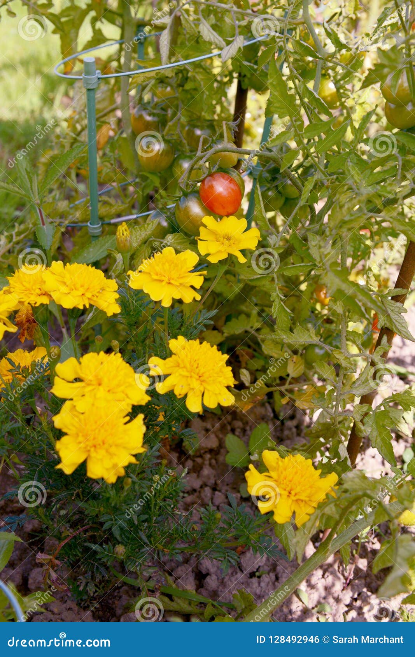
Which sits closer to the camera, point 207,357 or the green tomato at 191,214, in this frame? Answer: point 207,357
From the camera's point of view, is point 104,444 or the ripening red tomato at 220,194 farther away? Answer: ripening red tomato at 220,194
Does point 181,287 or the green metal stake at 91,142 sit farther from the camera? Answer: green metal stake at 91,142
